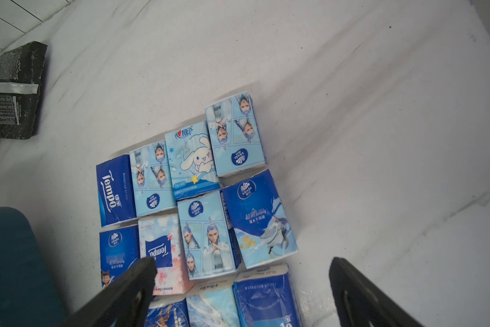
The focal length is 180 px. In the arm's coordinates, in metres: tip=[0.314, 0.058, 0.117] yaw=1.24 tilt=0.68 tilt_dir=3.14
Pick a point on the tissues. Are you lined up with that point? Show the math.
Tissues: pixel (203, 181)
Going straight down, the gripper lands at: (263, 238)
Gap right in the image ≈ -0.063 m
Gap up in the image ≈ 0.050 m
Image right, in the arm's axes = (cos(yaw), sin(yaw)) = (cos(1.24), sin(1.24)) = (0.325, 0.946)
Image up, in the arm's axes = (-sin(yaw), cos(yaw)) = (-0.946, 0.325)
Move = gap right * image right + gap up * image up = -0.063 * (0.325, 0.946) + 0.050 * (-0.946, 0.325) = (-0.068, -0.043) m
Goal = tip + move = (0.314, 0.058) + (-0.068, -0.043) = (0.246, 0.015) m
Distance to move = sqrt((-0.068)^2 + (-0.043)^2) = 0.080 m
Lined up (within 0.02 m)? 0.080 >= 0.02, so no
